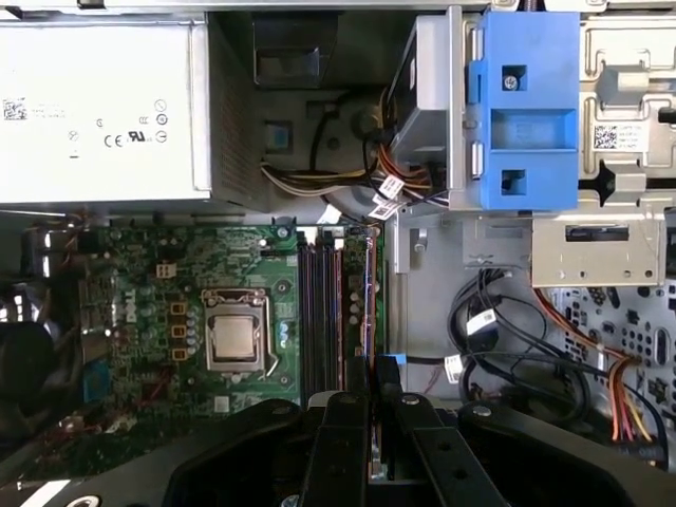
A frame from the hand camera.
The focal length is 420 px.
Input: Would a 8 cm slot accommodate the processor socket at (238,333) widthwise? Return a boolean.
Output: true
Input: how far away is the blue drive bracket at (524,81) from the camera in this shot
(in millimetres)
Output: Close to 175 mm.
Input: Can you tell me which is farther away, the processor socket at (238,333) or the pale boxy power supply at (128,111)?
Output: That's the processor socket.
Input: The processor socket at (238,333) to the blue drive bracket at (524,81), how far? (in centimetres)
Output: I get 25.8 cm.
